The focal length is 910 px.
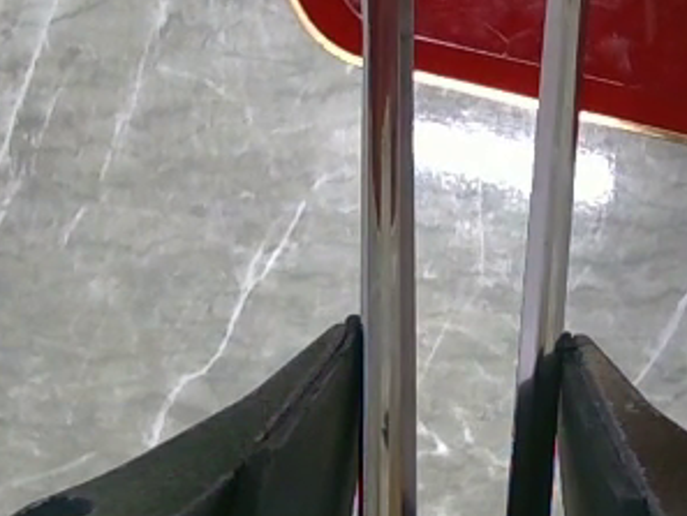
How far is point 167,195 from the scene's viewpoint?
335 millimetres

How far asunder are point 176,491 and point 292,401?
0.027 metres

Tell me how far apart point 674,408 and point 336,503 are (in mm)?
204

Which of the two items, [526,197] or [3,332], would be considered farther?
[3,332]

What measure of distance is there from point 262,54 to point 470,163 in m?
0.077

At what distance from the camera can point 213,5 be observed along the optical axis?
302 mm

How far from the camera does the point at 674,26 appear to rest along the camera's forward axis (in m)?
0.248

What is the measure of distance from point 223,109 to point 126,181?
1.96 inches

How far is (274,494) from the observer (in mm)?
92

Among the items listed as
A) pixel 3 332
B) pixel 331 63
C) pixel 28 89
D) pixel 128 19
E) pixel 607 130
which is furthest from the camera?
pixel 3 332

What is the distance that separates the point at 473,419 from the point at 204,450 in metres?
0.239

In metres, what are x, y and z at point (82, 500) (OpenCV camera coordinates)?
(-0.022, 0.021, 0.084)

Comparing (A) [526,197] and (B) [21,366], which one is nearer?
(A) [526,197]

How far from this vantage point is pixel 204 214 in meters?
0.333

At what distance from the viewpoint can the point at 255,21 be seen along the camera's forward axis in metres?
0.299

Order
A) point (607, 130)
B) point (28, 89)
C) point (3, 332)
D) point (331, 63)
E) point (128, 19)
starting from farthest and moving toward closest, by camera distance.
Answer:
point (3, 332)
point (28, 89)
point (128, 19)
point (331, 63)
point (607, 130)

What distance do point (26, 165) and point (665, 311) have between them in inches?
9.24

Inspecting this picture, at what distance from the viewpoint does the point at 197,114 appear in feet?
1.047

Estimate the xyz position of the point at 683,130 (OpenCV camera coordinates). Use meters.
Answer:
(0.097, -0.037, 0.247)

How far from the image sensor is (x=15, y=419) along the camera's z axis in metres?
0.404

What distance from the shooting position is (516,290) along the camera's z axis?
299 mm

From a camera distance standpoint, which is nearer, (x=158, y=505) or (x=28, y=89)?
(x=158, y=505)

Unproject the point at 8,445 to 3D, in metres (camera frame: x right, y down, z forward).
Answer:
(-0.139, 0.079, 0.411)
